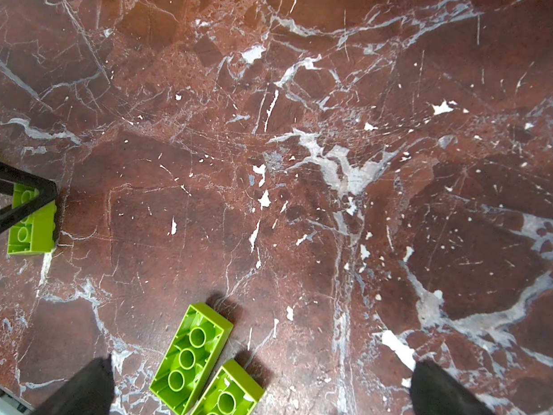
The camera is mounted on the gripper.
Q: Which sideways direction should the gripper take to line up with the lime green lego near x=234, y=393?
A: Left.
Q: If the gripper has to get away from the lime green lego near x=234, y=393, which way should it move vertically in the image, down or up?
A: Up.
